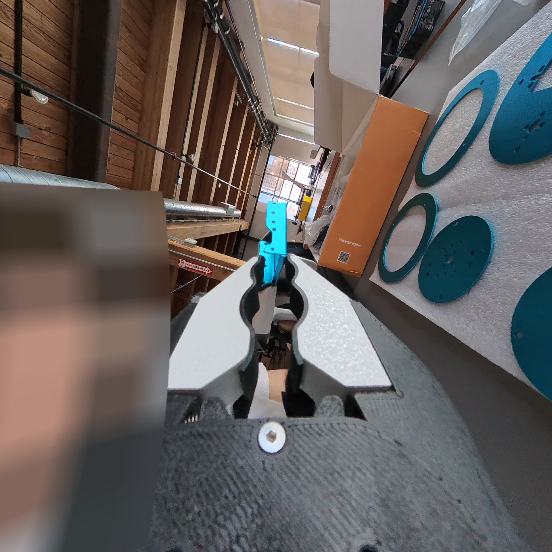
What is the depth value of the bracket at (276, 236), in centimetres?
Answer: 13.5
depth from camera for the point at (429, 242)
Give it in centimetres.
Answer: 24.7
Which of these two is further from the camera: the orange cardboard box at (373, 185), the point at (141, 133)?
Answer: point at (141, 133)
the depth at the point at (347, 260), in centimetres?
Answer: 42.3
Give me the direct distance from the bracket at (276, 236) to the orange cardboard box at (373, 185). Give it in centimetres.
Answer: 33.3
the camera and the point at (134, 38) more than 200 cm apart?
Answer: yes
